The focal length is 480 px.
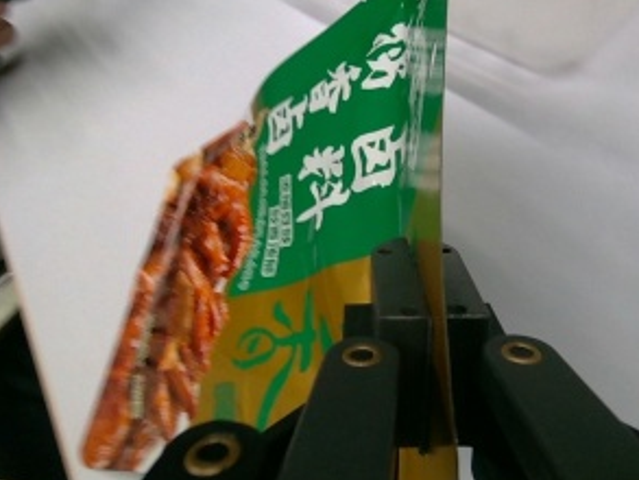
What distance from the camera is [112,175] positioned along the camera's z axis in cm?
30.4

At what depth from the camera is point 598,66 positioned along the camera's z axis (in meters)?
0.208

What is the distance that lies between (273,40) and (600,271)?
246 millimetres

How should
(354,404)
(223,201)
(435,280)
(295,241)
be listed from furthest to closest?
1. (223,201)
2. (295,241)
3. (435,280)
4. (354,404)

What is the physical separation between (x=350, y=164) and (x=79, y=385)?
0.168 meters

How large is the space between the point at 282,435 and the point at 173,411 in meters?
0.154

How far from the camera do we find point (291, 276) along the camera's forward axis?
0.188 metres

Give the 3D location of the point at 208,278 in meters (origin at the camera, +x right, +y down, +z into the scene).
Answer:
(-0.049, 0.017, 0.220)

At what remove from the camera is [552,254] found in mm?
177

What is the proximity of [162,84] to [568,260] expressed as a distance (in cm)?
28.3

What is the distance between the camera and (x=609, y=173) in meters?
0.183

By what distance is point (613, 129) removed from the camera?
0.191 m

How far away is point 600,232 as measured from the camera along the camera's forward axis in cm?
17.4

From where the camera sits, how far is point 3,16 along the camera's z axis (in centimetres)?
39.7

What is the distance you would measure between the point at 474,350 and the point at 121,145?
29.6cm

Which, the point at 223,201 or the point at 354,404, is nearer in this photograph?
the point at 354,404

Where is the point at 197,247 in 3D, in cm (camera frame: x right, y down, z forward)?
(-5.6, 0.4, 22.7)

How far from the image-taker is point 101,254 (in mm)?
273

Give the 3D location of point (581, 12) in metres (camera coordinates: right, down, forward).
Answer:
(0.131, -0.115, 0.224)

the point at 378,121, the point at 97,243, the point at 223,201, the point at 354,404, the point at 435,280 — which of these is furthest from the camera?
the point at 97,243

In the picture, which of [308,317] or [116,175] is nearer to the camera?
[308,317]

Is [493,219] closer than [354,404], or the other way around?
[354,404]

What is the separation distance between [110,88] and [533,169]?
299mm
